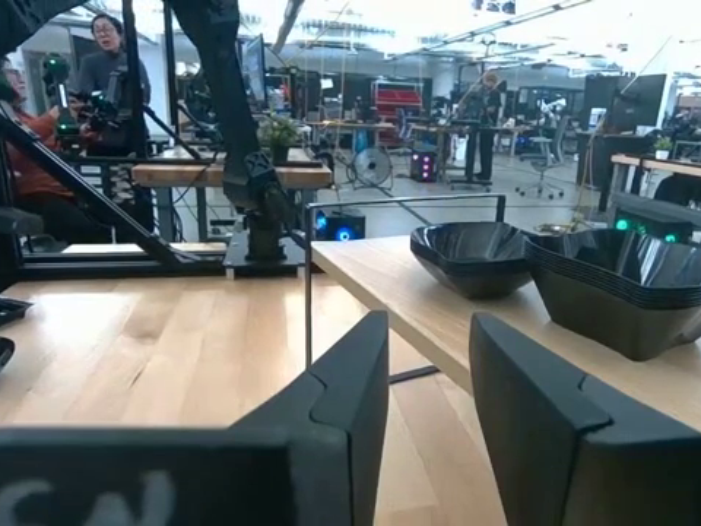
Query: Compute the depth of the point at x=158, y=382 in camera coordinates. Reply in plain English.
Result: The z-distance from the camera to the point at x=158, y=382 is 51.0 centimetres.
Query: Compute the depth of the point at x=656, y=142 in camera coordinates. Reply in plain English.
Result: The z-distance from the camera to the point at x=656, y=142 is 271.7 centimetres.
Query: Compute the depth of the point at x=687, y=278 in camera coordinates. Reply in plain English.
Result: The z-distance from the camera to the point at x=687, y=278 is 25.8 centimetres.
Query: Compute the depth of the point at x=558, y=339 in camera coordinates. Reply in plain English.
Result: The z-distance from the camera to the point at x=558, y=339 is 24.7 centimetres.
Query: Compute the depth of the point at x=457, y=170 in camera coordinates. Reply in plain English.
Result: The z-distance from the camera to the point at x=457, y=170 is 445.3 centimetres.
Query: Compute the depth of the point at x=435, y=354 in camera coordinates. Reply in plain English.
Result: The z-distance from the camera to the point at x=435, y=354 is 24.3 centimetres.
